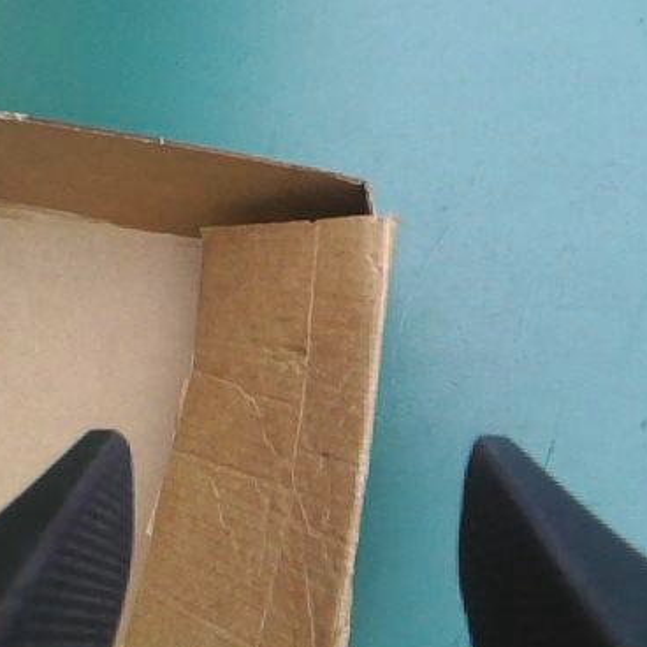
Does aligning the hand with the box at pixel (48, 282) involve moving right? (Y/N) N
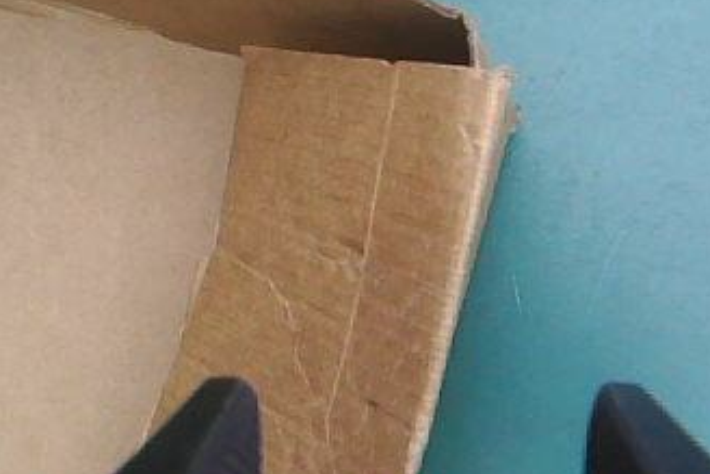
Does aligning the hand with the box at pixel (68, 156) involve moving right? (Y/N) N
